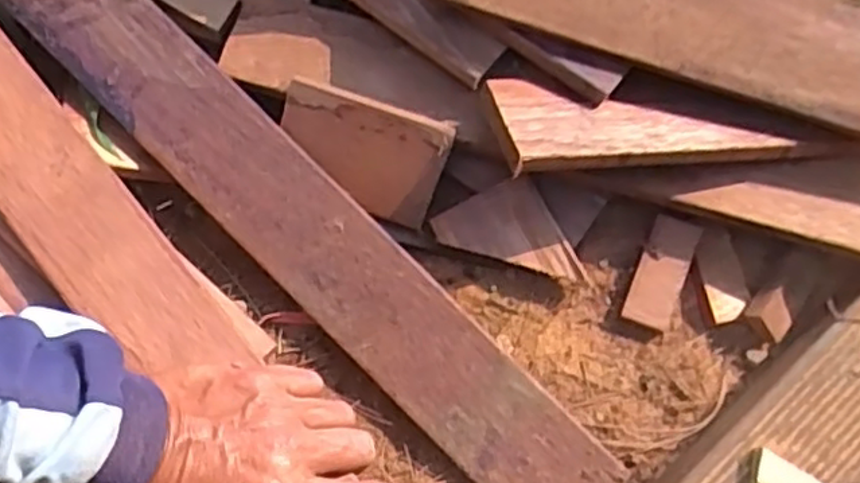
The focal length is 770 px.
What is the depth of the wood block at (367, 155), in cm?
46.3
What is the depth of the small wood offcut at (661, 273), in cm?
45.8
